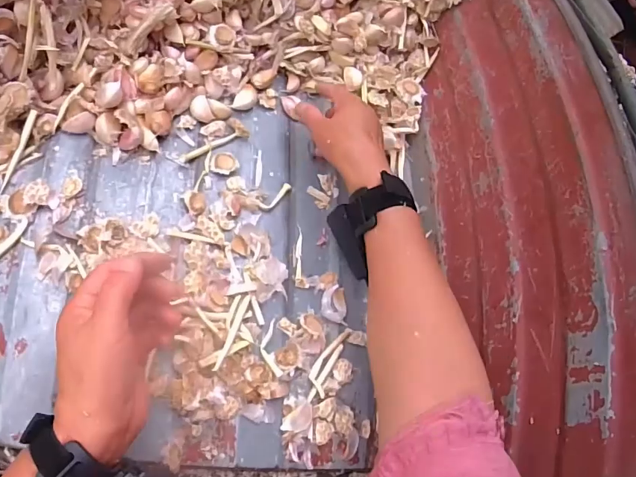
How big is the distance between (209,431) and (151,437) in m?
0.05

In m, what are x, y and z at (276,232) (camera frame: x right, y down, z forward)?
(-0.038, -0.005, 0.428)

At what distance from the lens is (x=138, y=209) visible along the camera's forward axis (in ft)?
1.22

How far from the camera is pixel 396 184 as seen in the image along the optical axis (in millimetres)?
368

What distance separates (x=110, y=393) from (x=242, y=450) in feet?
0.53

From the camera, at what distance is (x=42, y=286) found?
0.30m

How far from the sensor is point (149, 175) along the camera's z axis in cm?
38.8

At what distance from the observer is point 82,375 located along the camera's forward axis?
0.21 metres

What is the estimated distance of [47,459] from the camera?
193 millimetres

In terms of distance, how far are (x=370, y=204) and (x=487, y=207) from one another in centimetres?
13.7

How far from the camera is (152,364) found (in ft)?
1.07

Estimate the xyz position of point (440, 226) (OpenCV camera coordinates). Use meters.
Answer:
(0.133, -0.015, 0.483)

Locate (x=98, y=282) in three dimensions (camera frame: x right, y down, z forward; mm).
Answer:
(-129, 25, 248)

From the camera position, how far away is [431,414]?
0.29 m

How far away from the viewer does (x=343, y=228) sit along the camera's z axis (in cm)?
42.4
